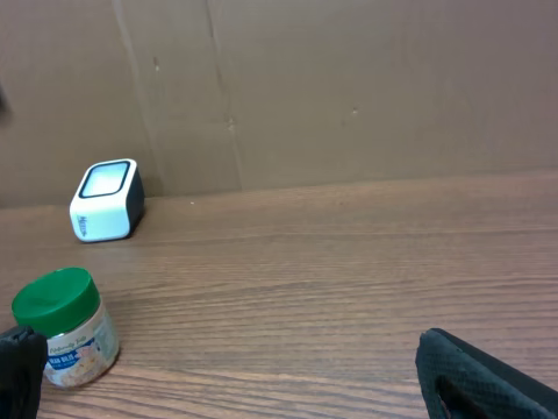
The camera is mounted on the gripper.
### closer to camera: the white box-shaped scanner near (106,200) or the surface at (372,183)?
the white box-shaped scanner near (106,200)

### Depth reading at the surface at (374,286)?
391 mm

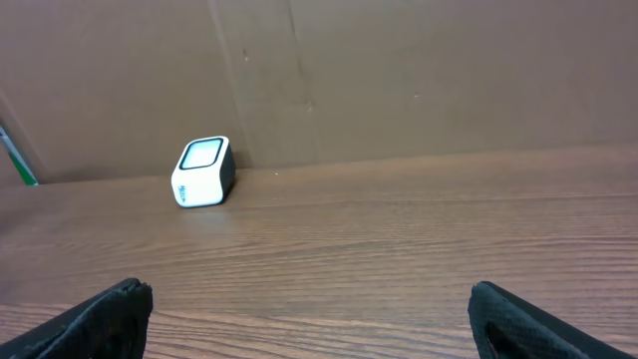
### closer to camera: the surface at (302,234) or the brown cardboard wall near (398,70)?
the surface at (302,234)

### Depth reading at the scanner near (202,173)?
552 mm

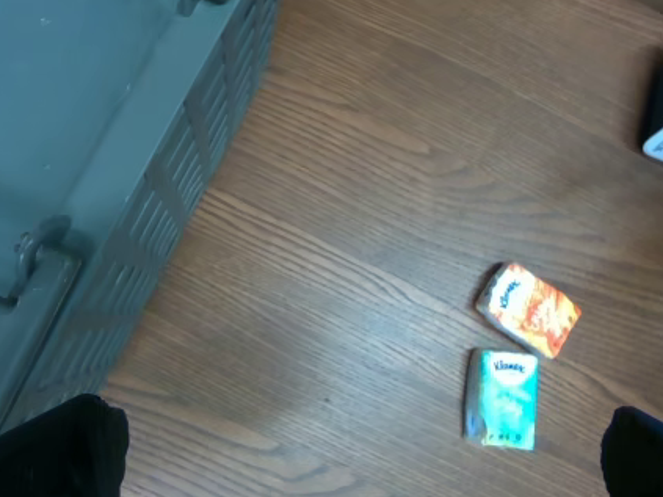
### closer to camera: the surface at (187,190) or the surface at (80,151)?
the surface at (187,190)

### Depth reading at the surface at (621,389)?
440 mm

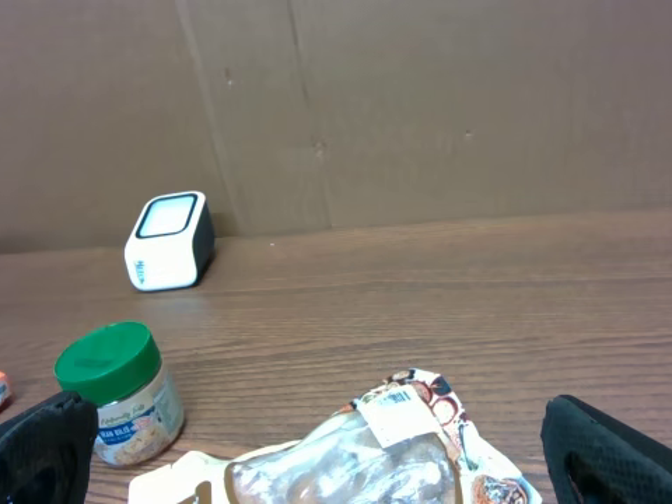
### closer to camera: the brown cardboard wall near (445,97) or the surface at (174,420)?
the surface at (174,420)

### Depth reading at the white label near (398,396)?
300 mm

